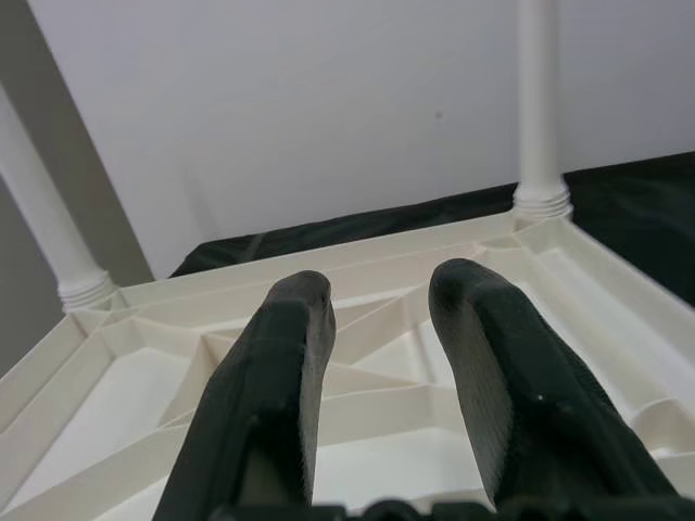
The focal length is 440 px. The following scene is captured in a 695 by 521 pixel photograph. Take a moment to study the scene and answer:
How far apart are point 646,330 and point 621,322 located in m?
0.015

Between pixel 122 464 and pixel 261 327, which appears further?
pixel 122 464

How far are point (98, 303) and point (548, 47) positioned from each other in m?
0.478

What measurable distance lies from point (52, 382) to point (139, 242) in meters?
0.453

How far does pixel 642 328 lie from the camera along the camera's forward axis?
262mm

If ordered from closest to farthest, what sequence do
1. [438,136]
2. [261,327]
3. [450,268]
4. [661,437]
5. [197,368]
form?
[261,327] < [450,268] < [661,437] < [197,368] < [438,136]

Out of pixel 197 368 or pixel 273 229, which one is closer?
pixel 197 368

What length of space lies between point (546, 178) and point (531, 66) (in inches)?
3.86

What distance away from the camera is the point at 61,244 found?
1.420ft

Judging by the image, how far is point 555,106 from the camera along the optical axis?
0.376 metres

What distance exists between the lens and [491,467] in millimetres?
71

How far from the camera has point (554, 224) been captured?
1.285 feet

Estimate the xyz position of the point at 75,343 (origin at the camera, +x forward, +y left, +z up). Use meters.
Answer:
(0.407, 0.257, -0.078)

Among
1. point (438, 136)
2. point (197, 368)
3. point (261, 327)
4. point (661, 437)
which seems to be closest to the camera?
point (261, 327)

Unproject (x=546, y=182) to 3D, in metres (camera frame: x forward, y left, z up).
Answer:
(0.404, -0.178, 0.070)

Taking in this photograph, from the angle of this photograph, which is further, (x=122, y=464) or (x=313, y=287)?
(x=122, y=464)

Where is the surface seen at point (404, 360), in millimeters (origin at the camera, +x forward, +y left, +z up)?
(296, -35, -68)

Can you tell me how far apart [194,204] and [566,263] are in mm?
572

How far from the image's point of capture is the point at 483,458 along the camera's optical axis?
74 mm

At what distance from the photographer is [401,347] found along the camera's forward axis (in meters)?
0.312

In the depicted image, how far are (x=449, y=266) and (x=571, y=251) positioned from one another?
30.8cm

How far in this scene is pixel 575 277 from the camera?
1.102ft

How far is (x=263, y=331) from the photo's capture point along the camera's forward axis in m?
0.070
